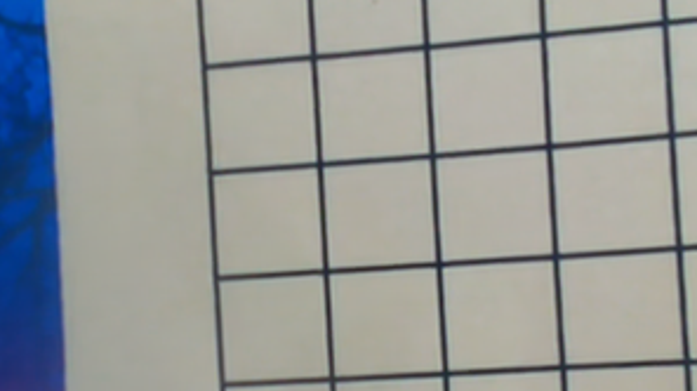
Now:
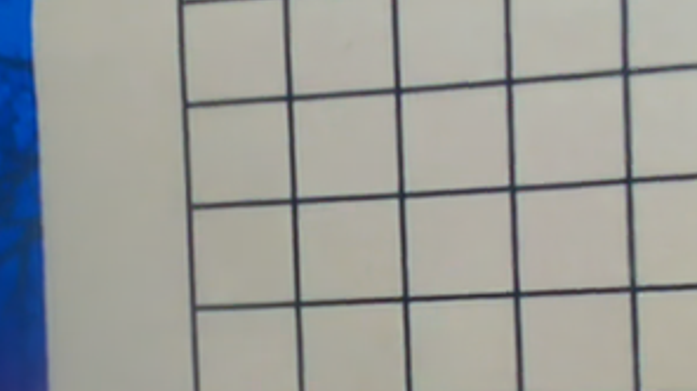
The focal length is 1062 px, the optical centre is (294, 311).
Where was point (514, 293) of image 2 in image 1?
[553, 255]
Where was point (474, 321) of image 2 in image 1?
[511, 285]
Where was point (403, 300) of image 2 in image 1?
[437, 265]
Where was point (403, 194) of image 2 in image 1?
[434, 155]
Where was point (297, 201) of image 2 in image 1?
[323, 164]
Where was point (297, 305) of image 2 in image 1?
[325, 272]
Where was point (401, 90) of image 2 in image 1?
[430, 47]
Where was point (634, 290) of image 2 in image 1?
[680, 249]
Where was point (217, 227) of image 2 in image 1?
[240, 193]
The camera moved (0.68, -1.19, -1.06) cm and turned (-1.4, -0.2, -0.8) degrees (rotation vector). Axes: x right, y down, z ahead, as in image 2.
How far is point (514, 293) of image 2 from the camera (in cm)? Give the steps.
Same point in image 1: (553, 255)
Lens distortion: small
Without the rotation = (553, 255) rotated by (1.4, 0.2, 0.8) degrees = (558, 233)
Parallax in y = 233 - 293 = -60 px
Pixels from centre = 233 - 311 = -78 px
Depth = (focal length * move down - pixels from centre * move ahead) / parallax = (1062 * (-1.19) - (-78) * (-1.06)) / (-60) = (-1263.78 - 82.68) / (-60) = -1346.46 / (-60) = 22.4 cm
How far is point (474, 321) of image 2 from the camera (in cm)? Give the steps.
Same point in image 1: (511, 285)
Lens distortion: small
Without the rotation = (511, 285) rotated by (1.4, 0.2, 0.8) degrees = (516, 262)
Parallax in y = 262 - 321 = -59 px
Pixels from centre = 262 - 311 = -49 px
Depth = (focal length * move down - pixels from centre * move ahead) / parallax = (1062 * (-1.19) - (-49) * (-1.06)) / (-59) = (-1263.78 - 51.94) / (-59) = -1315.72 / (-59) = 22.3 cm
